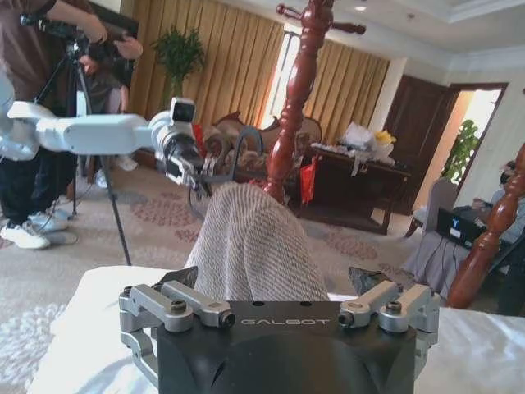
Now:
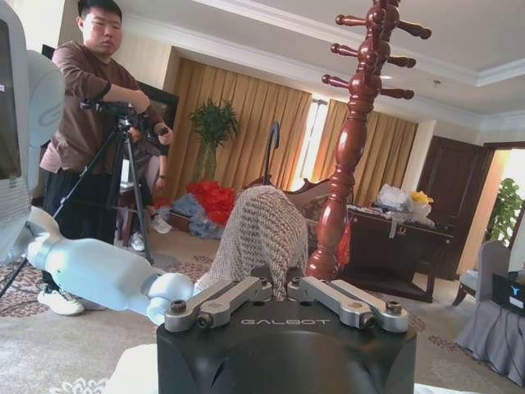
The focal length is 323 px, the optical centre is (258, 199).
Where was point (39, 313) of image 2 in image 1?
[4, 247]
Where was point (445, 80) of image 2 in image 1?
[418, 14]
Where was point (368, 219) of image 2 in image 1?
[333, 157]
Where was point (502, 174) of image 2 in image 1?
[464, 115]
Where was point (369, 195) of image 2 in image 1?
[337, 134]
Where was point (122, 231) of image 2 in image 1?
[85, 168]
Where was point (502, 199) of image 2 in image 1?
[461, 139]
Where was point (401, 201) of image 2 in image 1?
[365, 140]
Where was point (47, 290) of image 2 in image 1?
[9, 226]
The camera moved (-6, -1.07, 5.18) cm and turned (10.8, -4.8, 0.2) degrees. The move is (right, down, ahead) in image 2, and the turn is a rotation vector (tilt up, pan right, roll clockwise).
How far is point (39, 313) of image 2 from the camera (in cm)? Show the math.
Same point in image 1: (4, 247)
Lens distortion: small
With the camera's turn undone = (4, 247) rotated by (-10.8, 4.8, -0.2) degrees = (35, 308)
Disparity in y = 308 - 313 = -5 px, too small to triangulate
Depth by eye ~ 171.6 cm
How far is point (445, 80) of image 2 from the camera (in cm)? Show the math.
Same point in image 1: (418, 14)
Lens distortion: small
With the camera's turn undone = (418, 14) rotated by (-10.8, 4.8, -0.2) degrees = (437, 81)
Disparity in x = 437 - 445 = -8 px, too small to triangulate
Depth by eye ~ 373.0 cm
